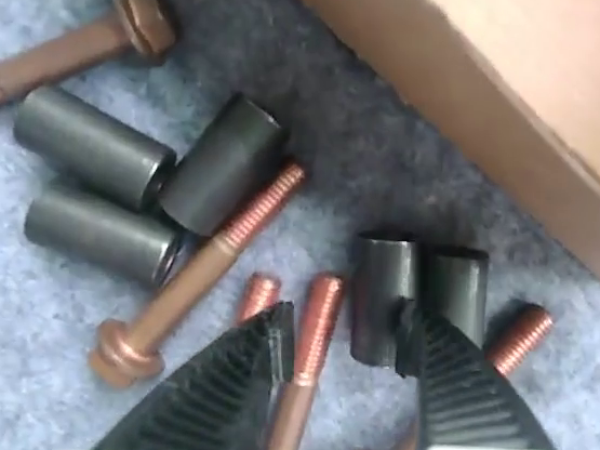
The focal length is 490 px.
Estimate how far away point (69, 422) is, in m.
0.141
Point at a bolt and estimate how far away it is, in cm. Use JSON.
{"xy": [141, 24], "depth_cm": 12.3}
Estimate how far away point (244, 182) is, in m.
0.126
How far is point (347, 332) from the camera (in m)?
0.142
